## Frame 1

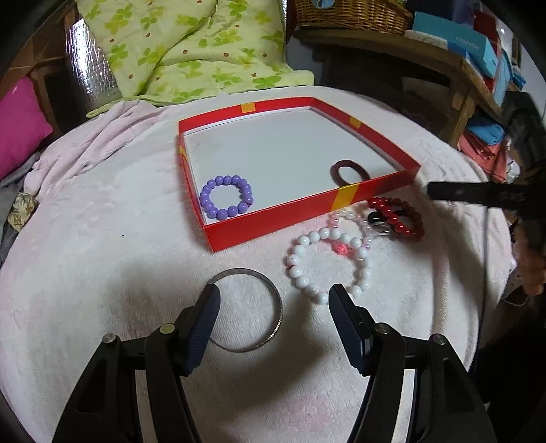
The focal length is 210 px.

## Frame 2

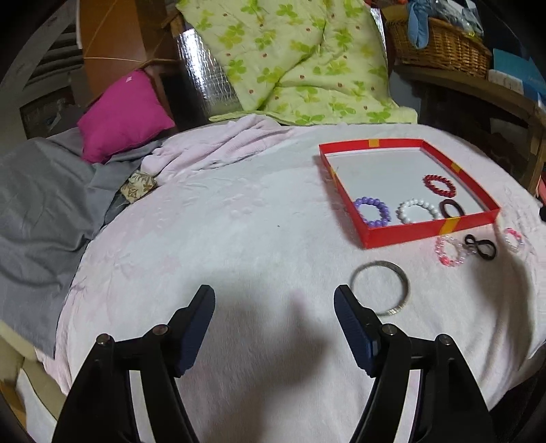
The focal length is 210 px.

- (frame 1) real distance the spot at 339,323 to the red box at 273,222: 0.10 metres
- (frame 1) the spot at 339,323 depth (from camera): 0.10 metres
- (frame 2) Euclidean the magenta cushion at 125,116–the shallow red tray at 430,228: 0.90 metres
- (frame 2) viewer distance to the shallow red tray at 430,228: 0.20 metres
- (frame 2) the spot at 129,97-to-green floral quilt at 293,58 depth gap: 0.13 metres
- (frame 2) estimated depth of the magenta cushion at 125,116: 0.53 metres
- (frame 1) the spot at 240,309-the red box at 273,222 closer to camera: The spot at 240,309
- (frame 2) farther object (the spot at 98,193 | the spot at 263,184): The spot at 98,193
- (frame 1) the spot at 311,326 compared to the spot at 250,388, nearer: The spot at 250,388
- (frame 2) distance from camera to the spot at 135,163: 0.56 metres
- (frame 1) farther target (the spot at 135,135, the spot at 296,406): The spot at 135,135
